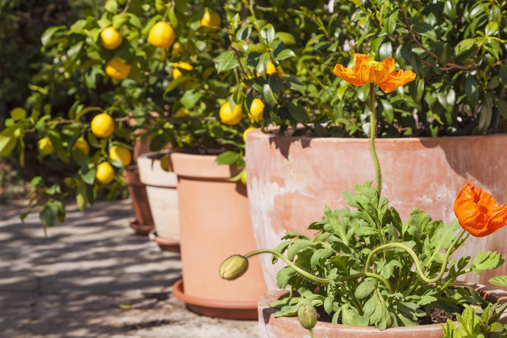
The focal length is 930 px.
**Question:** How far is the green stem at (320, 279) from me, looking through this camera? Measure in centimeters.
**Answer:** 114.2 cm

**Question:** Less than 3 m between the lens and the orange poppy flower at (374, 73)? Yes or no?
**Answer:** yes

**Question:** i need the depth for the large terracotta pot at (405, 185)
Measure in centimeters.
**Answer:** 135.6 cm

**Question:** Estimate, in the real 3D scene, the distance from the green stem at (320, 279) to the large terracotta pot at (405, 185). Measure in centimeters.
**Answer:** 27.7 cm

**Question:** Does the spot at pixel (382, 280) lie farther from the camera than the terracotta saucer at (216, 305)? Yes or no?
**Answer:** no

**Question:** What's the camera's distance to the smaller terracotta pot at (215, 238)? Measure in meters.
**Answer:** 1.828 m

